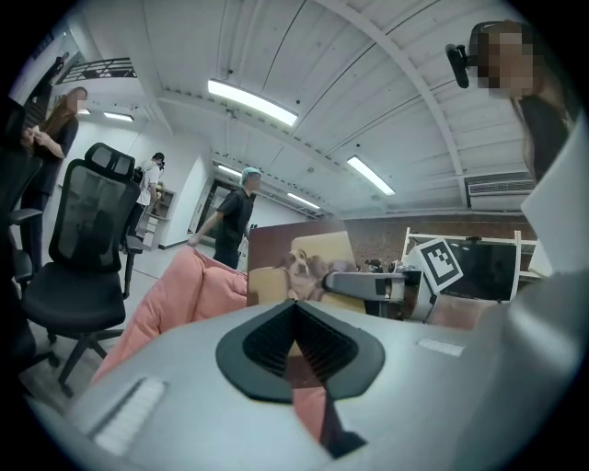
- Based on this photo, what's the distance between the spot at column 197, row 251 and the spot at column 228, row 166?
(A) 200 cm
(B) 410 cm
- B
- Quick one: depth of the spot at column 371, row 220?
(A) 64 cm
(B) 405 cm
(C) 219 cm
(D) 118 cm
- B
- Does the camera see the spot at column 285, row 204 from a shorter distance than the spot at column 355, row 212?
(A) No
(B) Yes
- A
